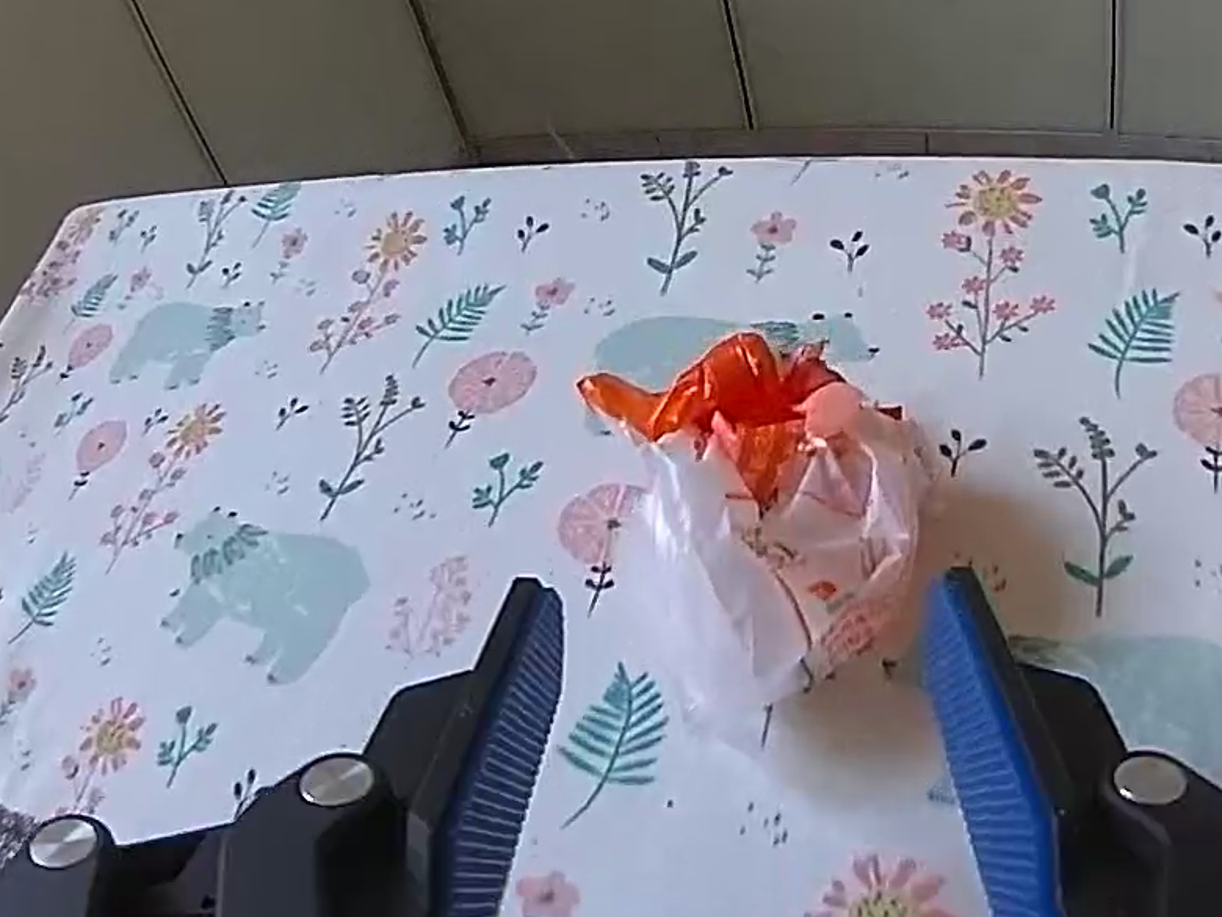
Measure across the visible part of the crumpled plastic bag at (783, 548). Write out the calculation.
Real span ≈ 6.2 cm
Edge pixels: (721, 339), (822, 680)
Apparent span = √((822 − 721)² + (680 − 339)²) = 356 px
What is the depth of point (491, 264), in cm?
26.9
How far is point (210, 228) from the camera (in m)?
0.312
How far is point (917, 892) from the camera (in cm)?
13.8
